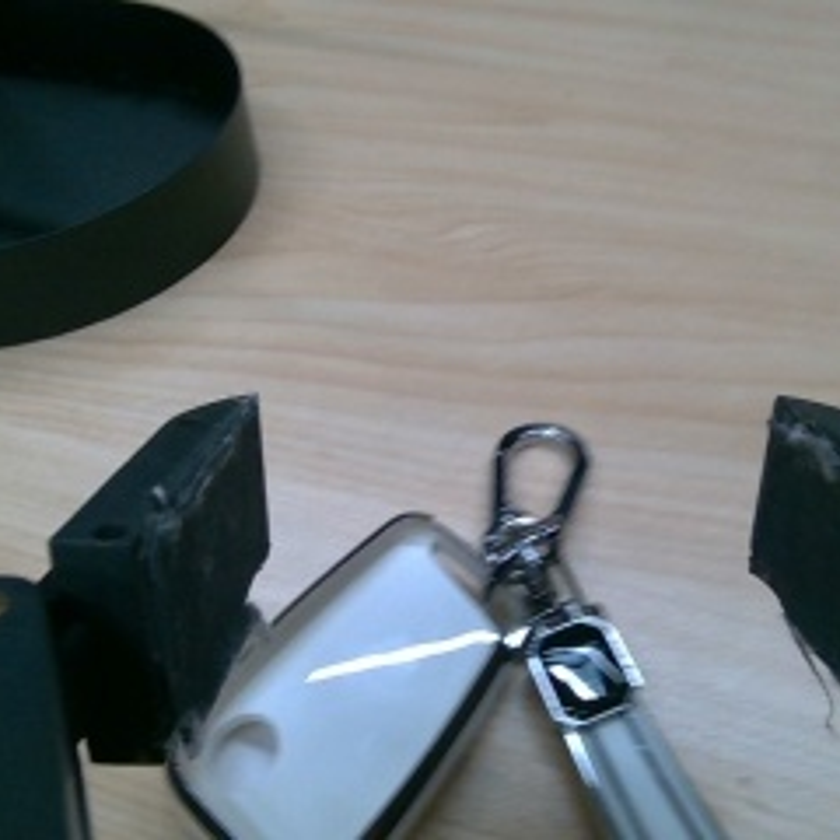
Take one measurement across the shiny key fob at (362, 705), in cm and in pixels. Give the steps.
True size: about 4.0 cm
Edges: (270, 630), (443, 772)
Apparent size = sqrt((443 - 270)^2 + (772 - 630)^2) = 224 px
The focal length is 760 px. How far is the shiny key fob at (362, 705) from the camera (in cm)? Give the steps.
Distance = focal length * true size / apparent size = 760 * 4.0 / 224 = 13.6 cm
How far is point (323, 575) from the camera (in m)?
0.147
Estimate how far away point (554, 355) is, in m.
0.202
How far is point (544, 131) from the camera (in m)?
0.278
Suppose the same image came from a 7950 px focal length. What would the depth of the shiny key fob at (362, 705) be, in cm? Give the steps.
Distance = focal length * true size / apparent size = 7950 * 4.0 / 224 = 142.0 cm
